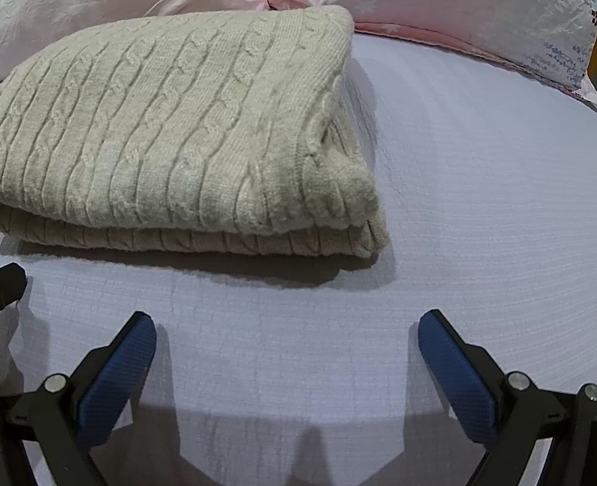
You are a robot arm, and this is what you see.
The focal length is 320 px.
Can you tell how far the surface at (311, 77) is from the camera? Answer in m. It's 0.110 m away.
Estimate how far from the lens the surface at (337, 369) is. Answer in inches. It's 4.2 in away.
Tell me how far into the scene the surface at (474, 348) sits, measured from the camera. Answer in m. 0.081 m from the camera.
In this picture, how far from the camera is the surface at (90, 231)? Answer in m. It's about 0.123 m away.
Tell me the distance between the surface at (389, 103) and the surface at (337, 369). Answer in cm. Somewhere around 18.2 cm.
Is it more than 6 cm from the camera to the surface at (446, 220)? Yep
